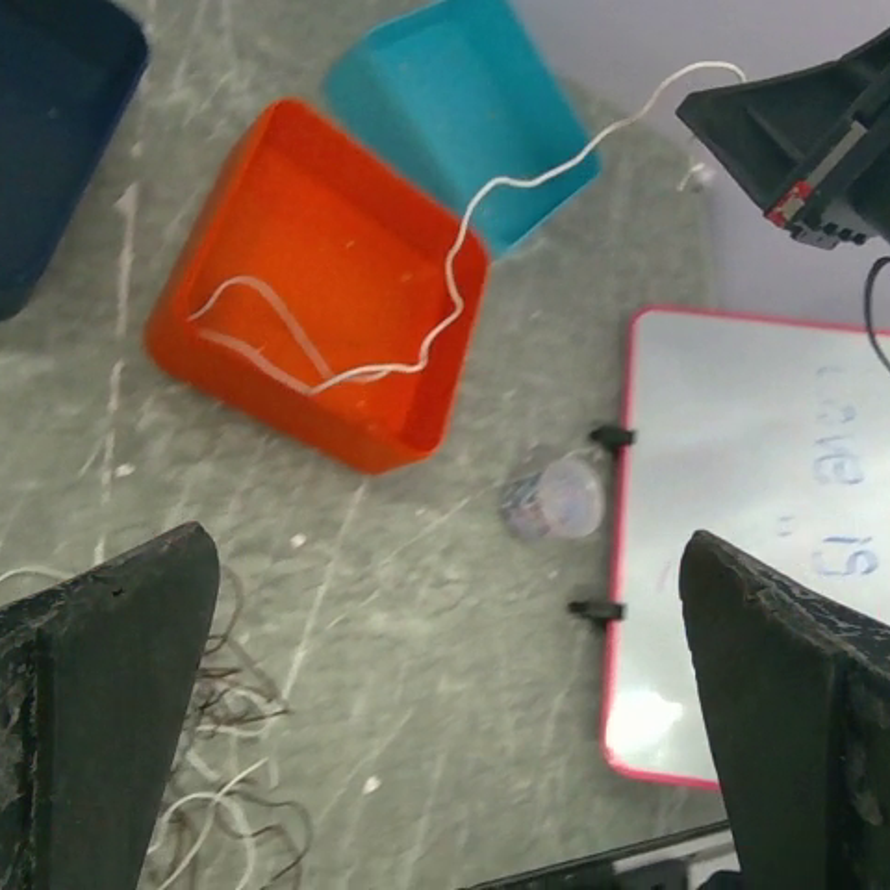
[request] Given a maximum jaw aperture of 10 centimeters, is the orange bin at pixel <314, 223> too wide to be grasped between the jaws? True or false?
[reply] true
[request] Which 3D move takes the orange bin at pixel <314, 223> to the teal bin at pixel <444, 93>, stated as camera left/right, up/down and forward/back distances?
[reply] 8.6 centimeters right; 14.2 centimeters up; 11.3 centimeters forward
